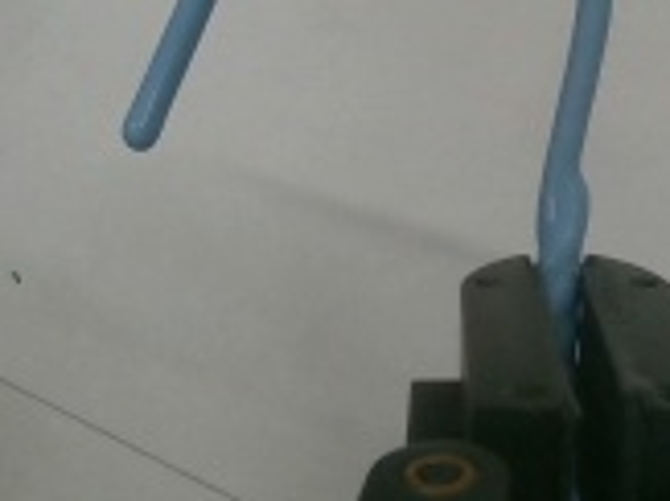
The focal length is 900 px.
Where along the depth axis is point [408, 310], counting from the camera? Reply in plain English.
Roughly 0.181 m from the viewpoint.
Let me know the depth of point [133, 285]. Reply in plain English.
The camera is 0.200 m from point [133, 285].
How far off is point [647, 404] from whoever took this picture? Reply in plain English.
That's 0.069 m.
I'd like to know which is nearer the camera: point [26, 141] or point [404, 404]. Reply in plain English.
That's point [404, 404].
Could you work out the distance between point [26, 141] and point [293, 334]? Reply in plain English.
About 0.083 m, straight-line.
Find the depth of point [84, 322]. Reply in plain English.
0.200 m.
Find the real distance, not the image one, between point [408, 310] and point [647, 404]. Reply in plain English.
approx 0.112 m
